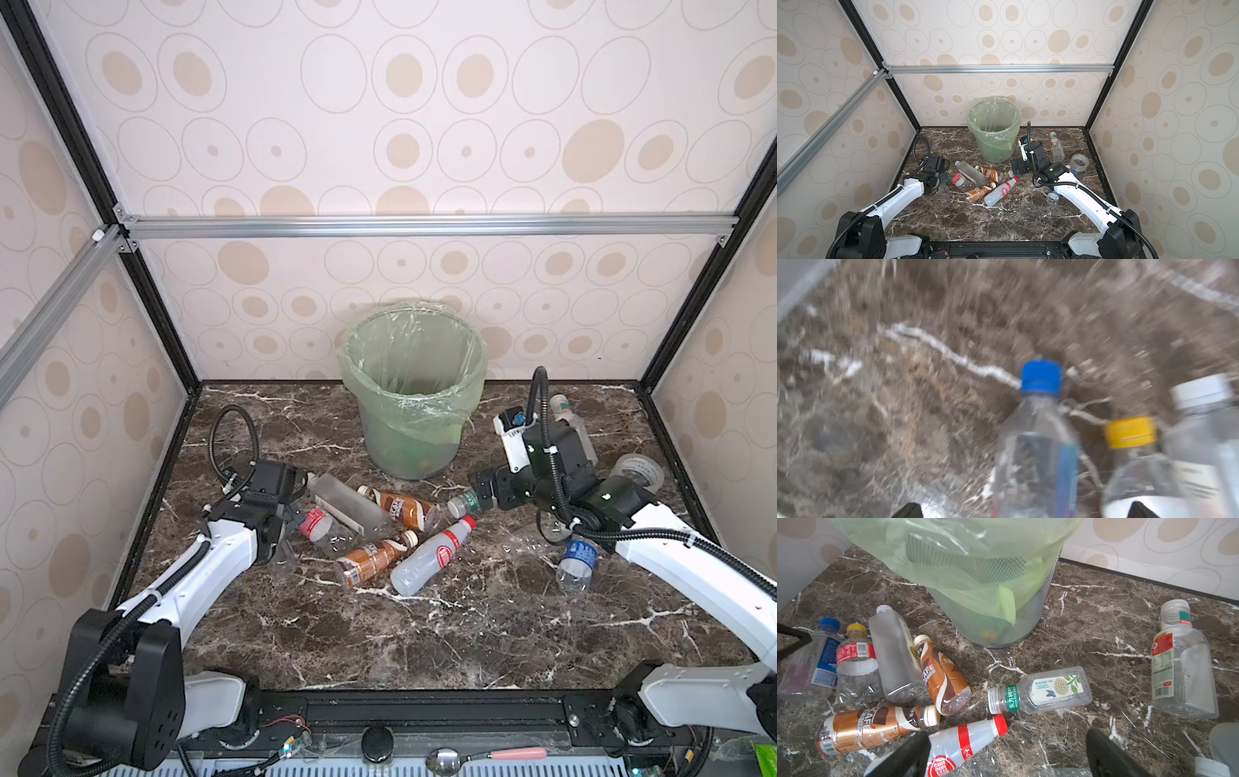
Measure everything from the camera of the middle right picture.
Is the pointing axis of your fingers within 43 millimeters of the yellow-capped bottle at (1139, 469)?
no
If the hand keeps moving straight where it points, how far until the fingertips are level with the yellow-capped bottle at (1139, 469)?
4.3 centimeters
